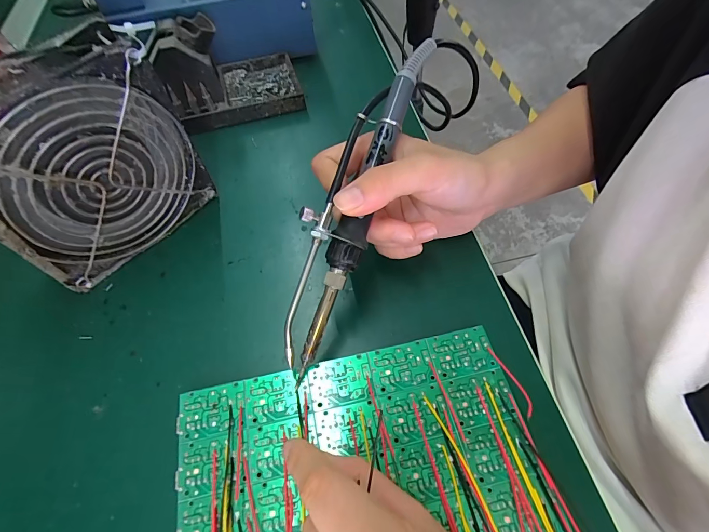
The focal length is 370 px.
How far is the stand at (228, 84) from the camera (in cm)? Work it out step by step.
Opposite edges: (163, 81), (288, 53)
True size parallel to the image plane ≈ 11.4 cm
Apparent size = sqrt((288 - 163)^2 + (81 - 53)^2) = 128 px
Distance = focal length * true size / apparent size = 370 * 11.4 / 128 = 33.0 cm
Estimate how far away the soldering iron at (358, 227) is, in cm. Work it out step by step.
Opposite edges: (415, 50), (298, 385)
True size parallel to the image plane ≈ 19.7 cm
Apparent size = sqrt((415 - 298)^2 + (385 - 50)^2) = 355 px
Distance = focal length * true size / apparent size = 370 * 19.7 / 355 = 20.5 cm
